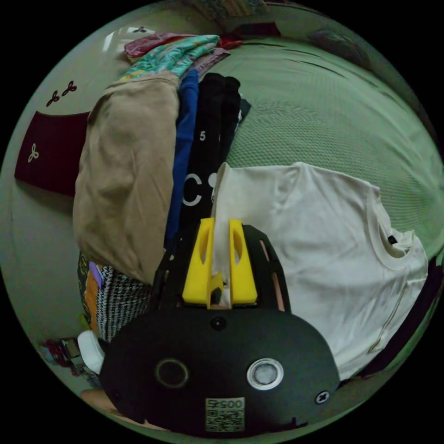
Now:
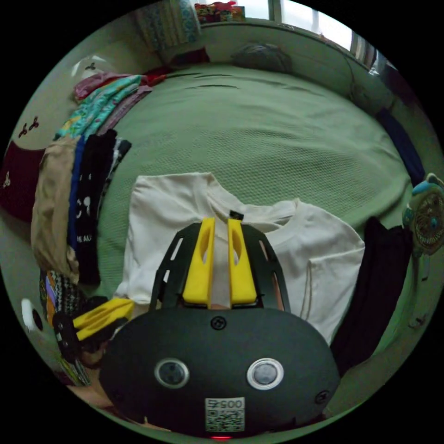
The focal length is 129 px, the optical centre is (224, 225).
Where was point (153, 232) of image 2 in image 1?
[321, 243]
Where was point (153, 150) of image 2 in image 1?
[299, 126]
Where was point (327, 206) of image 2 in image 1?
out of view
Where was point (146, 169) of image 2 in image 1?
[300, 152]
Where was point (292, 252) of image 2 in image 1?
[404, 277]
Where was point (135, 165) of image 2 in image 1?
[276, 139]
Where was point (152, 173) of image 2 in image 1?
[311, 160]
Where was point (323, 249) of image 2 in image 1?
out of view
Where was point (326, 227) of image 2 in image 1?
out of view
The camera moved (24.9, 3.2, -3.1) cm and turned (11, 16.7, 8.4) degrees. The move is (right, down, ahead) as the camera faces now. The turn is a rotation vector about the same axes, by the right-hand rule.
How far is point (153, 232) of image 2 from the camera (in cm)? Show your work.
In image 1: (321, 243)
Lens distortion: too large to triangulate
Depth by eye ≈ 23.6 cm
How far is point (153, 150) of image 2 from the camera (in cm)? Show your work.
In image 1: (299, 126)
Lens distortion: too large to triangulate
Depth by eye ≈ 28.7 cm
